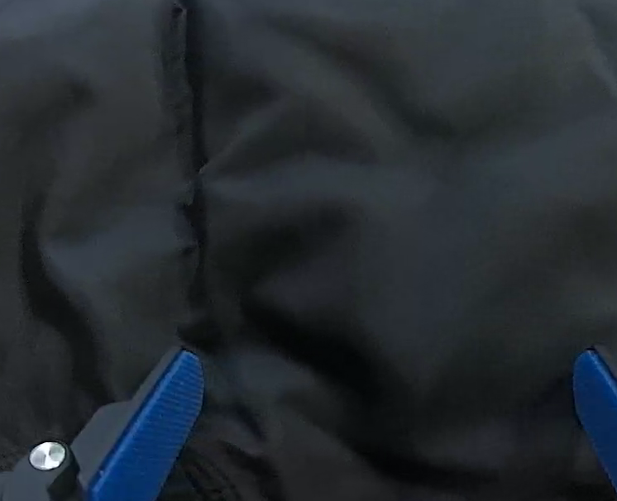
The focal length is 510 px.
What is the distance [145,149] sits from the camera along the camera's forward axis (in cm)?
14.6

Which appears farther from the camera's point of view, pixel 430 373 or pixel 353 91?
pixel 353 91

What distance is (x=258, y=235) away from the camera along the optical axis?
5.12 inches

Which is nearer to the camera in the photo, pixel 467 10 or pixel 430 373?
pixel 430 373

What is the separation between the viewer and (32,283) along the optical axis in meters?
0.12

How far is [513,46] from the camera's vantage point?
0.14 meters

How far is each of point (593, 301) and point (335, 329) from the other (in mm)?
66

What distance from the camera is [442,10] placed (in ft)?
0.49

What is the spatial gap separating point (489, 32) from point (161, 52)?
108mm

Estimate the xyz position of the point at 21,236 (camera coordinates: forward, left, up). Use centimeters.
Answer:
(12.6, 8.1, 0.3)

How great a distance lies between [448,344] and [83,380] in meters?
0.09

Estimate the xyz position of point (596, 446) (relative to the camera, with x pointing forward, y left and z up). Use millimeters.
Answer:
(90, -59, -43)

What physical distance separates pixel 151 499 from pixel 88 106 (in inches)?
4.40

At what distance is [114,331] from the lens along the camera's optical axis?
0.12 meters

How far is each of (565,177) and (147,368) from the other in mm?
121

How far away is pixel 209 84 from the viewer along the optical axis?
0.15 metres

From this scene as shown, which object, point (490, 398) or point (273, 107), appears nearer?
point (490, 398)

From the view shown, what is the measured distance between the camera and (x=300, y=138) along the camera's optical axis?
0.14m

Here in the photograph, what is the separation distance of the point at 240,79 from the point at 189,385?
0.09m

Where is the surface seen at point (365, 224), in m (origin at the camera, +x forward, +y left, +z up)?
(0.127, -0.014, 0.007)

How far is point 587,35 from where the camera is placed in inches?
5.66
